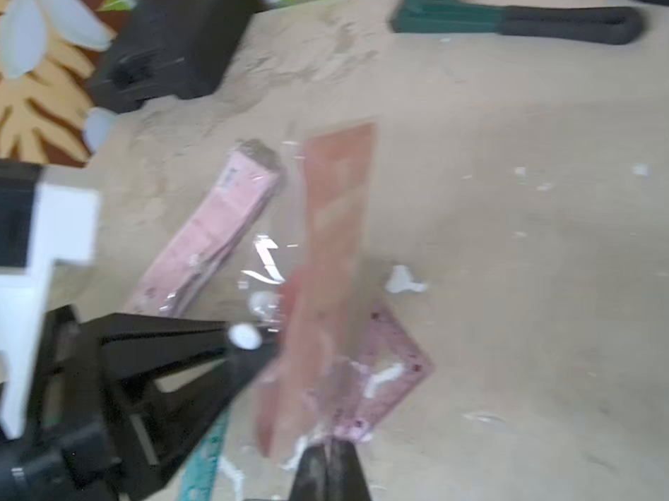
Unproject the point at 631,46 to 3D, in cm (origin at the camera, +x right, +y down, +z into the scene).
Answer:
(21.4, -13.9, 33.8)

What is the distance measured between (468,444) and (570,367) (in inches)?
2.71

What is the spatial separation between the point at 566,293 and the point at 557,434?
7.4 centimetres

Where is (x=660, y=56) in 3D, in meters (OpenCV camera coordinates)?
(0.225, -0.126, 0.324)

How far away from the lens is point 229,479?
349 mm

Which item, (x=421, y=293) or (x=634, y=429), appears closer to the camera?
(x=634, y=429)

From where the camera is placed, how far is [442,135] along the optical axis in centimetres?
38.8

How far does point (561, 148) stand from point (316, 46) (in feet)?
1.033

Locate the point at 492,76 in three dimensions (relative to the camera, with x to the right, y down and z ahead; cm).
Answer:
(13.1, -13.7, 38.8)

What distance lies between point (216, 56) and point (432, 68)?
309 millimetres

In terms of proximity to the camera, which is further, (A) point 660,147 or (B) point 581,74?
(B) point 581,74

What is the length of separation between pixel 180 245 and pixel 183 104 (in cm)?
24.2

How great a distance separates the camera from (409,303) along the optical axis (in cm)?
33.7

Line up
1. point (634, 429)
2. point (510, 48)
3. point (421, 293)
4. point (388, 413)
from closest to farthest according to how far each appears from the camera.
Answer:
point (634, 429)
point (388, 413)
point (421, 293)
point (510, 48)

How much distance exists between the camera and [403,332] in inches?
13.02

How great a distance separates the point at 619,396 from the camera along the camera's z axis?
0.845 feet

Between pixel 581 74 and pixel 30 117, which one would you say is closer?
pixel 581 74

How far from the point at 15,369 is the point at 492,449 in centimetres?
23.4

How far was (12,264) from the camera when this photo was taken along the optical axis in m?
0.164

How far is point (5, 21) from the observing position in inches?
24.65

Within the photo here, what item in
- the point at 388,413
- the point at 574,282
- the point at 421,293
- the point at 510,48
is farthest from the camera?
the point at 510,48

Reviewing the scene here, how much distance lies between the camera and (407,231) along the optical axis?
1.191ft

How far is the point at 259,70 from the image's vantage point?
575mm
